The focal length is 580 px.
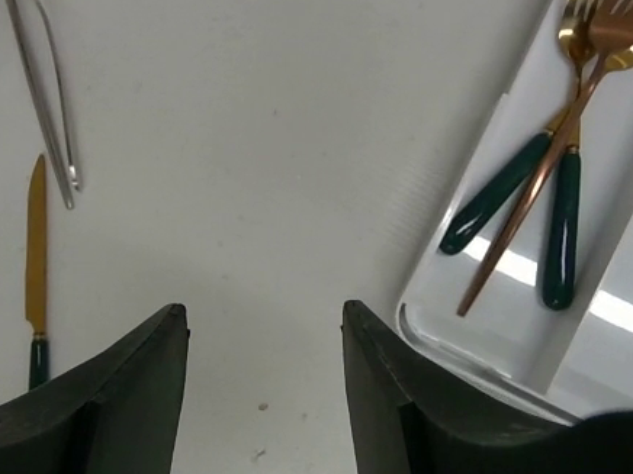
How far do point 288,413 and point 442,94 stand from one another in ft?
0.669

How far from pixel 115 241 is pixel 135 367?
26.6 centimetres

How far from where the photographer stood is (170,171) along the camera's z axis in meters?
0.345

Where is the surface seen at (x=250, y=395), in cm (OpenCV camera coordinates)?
(-3.9, 9.2, 33.2)

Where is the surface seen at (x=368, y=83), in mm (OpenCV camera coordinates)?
(30, -90, 338)

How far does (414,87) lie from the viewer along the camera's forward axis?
0.336m

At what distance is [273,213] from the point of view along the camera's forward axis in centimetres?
33.8

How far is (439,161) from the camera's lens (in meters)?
0.332

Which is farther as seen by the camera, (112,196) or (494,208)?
(112,196)

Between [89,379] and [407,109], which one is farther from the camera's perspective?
[407,109]

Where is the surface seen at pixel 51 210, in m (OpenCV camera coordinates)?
(-0.166, -0.016, 0.350)

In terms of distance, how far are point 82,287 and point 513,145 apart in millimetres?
267

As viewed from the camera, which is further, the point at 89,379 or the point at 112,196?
the point at 112,196

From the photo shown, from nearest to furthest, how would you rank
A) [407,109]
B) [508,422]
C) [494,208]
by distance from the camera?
[508,422]
[494,208]
[407,109]

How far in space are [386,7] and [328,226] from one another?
0.439ft

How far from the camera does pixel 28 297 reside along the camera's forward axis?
34.7 cm

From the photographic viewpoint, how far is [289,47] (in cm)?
34.4

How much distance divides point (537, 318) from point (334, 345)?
0.112 meters

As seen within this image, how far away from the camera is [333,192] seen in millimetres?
336

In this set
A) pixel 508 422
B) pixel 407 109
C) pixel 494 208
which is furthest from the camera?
pixel 407 109

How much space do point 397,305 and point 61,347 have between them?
205 millimetres

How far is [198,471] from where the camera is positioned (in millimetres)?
331

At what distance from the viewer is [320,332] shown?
331 mm
